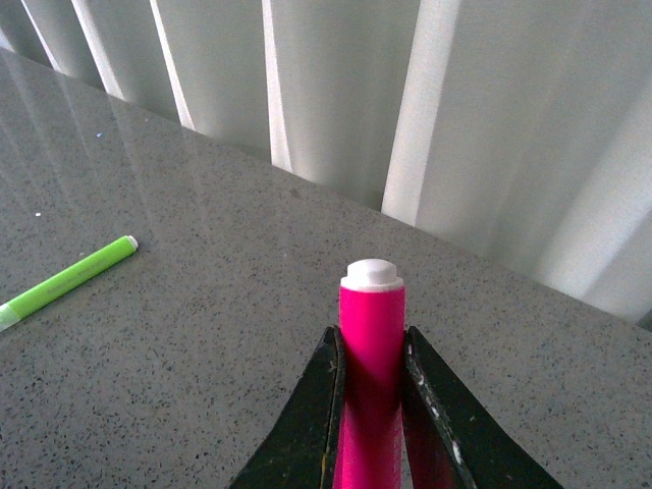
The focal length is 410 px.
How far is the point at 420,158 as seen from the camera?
329mm

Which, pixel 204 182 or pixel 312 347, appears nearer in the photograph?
pixel 312 347

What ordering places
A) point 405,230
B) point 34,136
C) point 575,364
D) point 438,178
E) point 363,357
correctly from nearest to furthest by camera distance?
point 363,357 → point 575,364 → point 438,178 → point 405,230 → point 34,136

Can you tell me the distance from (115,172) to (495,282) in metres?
0.386

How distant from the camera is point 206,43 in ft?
1.342

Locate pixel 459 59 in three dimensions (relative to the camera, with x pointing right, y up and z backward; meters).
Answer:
(0.088, 0.125, -0.265)

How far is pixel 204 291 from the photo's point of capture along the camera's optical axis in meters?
0.317

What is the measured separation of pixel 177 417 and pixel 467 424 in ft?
0.753

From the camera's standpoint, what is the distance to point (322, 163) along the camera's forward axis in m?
0.426

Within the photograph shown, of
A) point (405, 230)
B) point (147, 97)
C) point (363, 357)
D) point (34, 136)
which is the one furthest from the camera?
point (147, 97)

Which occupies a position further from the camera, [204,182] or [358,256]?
[204,182]

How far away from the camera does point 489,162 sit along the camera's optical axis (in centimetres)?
33.4

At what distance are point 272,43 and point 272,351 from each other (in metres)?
0.251

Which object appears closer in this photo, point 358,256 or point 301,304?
point 301,304

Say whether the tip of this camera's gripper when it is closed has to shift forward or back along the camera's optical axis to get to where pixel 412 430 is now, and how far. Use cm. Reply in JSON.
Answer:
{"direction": "back", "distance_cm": 2.3}

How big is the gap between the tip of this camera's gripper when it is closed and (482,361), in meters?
0.215

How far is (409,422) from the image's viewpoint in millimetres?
79

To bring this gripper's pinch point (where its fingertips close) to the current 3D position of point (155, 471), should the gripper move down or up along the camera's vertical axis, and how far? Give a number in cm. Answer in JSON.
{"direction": "down", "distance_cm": 10.4}

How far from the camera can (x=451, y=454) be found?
6.0 cm

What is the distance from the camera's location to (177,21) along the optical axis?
40.0 cm

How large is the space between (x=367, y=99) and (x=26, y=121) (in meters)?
0.419

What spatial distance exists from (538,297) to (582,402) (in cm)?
8.7

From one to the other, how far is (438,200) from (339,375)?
303mm

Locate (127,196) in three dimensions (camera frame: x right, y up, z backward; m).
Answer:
(-0.195, 0.052, -0.397)

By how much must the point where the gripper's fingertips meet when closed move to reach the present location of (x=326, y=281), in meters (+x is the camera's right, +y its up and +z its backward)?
(-0.008, -0.004, -0.228)

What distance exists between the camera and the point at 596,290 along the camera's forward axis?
31.5 centimetres

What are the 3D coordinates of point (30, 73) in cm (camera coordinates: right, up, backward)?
(-42.6, 25.2, -57.7)
